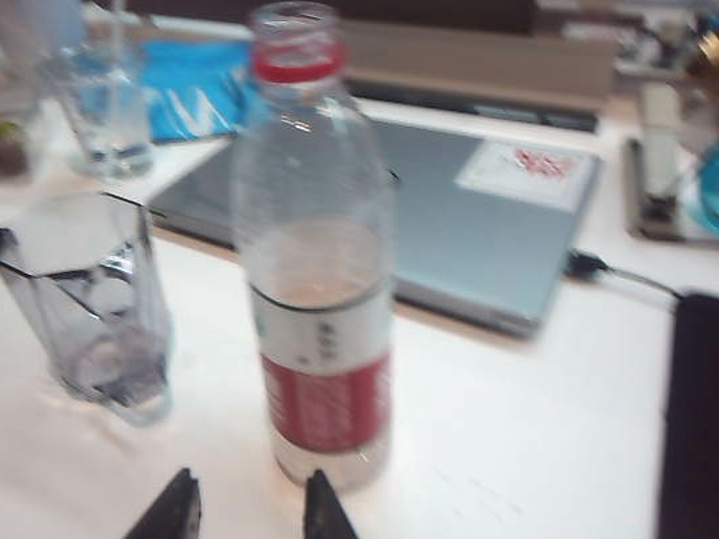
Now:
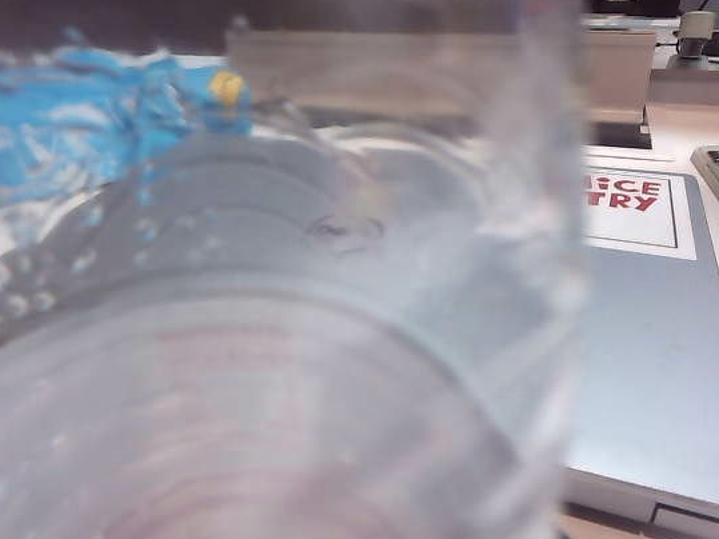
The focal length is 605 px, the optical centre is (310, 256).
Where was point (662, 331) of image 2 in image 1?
[527, 243]
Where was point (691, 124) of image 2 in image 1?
[633, 114]
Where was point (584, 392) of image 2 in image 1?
[475, 267]
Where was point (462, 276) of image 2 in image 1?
[434, 209]
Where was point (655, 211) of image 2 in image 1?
[560, 178]
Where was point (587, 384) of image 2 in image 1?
[478, 264]
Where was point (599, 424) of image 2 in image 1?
[476, 280]
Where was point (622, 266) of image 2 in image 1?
[524, 208]
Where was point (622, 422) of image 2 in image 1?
[487, 280]
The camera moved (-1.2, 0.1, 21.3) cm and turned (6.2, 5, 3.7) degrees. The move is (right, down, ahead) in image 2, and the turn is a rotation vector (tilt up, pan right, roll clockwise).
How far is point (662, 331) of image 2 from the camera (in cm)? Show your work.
Match in image 1: (527, 243)
Lens distortion: small
Without the rotation = (527, 243) rotated by (-6.2, -5, -3.7) degrees = (470, 296)
Disparity in x = 470 - 662 = -192 px
Pixels from centre = 470 - 310 = 160 px
Depth = (focal length * move right - pixels from centre * move ahead) / disparity = (605 * (-1.2) - 160 * 21.3) / (-192) = (-726 - 3408) / (-192) = -4134 / (-192) = 21.5 cm
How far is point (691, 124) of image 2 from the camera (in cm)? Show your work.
Match in image 1: (633, 114)
Lens distortion: small
Without the rotation = (633, 114) rotated by (-6.2, -5, -3.7) degrees = (555, 168)
Disparity in x = 555 - 691 = -136 px
Pixels from centre = 555 - 310 = 245 px
Depth = (focal length * move right - pixels from centre * move ahead) / disparity = (605 * (-1.2) - 245 * 21.3) / (-136) = (-726 - 5218.5) / (-136) = -5944.5 / (-136) = 43.7 cm
